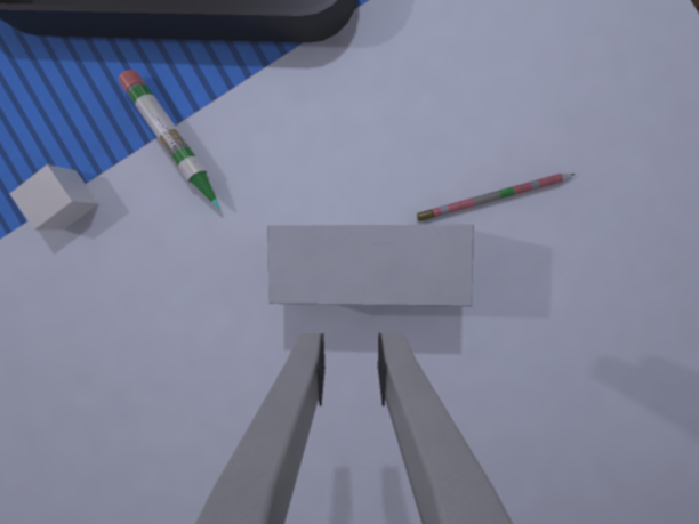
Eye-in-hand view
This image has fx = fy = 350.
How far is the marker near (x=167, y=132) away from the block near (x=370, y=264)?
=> Approx. 8 inches
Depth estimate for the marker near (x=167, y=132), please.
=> Approx. 11 inches
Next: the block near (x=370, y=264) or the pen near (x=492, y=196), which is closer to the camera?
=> The block
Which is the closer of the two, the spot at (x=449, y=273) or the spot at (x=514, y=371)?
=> The spot at (x=449, y=273)
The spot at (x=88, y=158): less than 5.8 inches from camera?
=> No
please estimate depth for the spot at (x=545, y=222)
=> Approx. 11 inches
